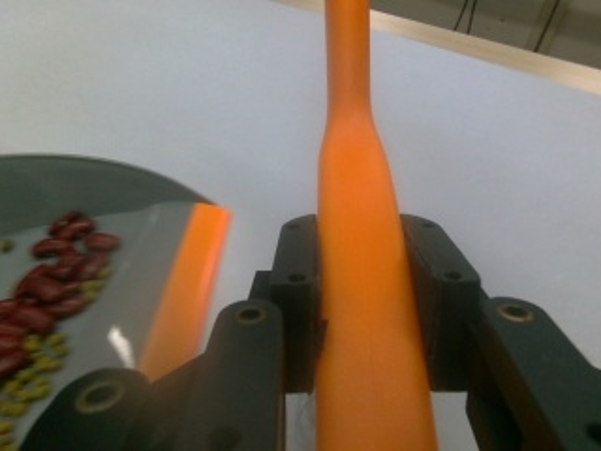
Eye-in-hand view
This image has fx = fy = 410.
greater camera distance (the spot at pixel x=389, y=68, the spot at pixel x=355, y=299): The spot at pixel x=389, y=68.
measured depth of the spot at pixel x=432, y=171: 8.9 inches.
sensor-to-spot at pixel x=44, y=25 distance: 14.0 inches.
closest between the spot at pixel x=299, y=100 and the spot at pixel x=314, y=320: The spot at pixel x=314, y=320.
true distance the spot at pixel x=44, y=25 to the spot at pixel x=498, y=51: 16.1 inches.
